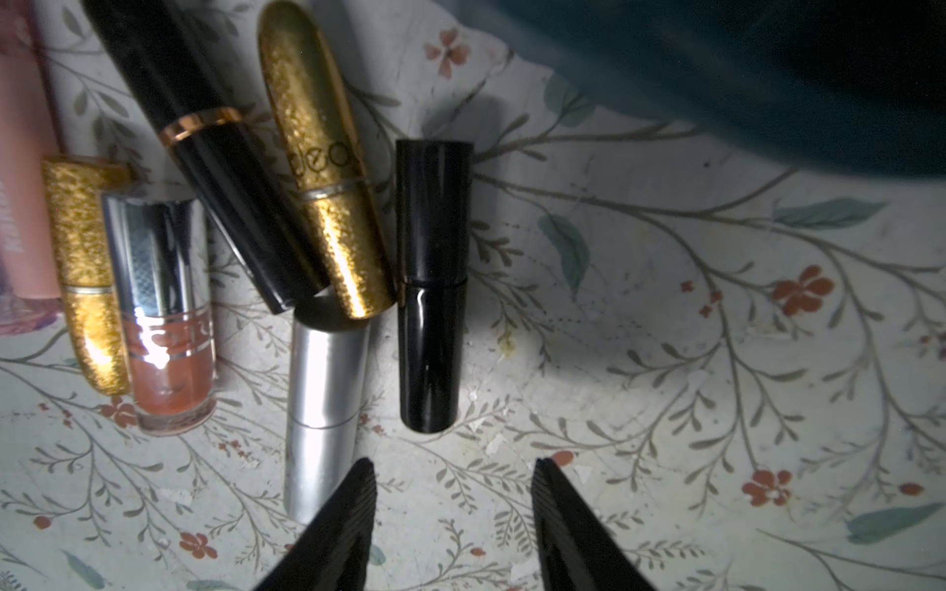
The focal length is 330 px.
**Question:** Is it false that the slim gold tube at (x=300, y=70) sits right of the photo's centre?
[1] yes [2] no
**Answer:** [1] yes

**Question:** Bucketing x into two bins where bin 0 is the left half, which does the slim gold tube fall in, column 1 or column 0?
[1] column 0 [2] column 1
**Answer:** [1] column 0

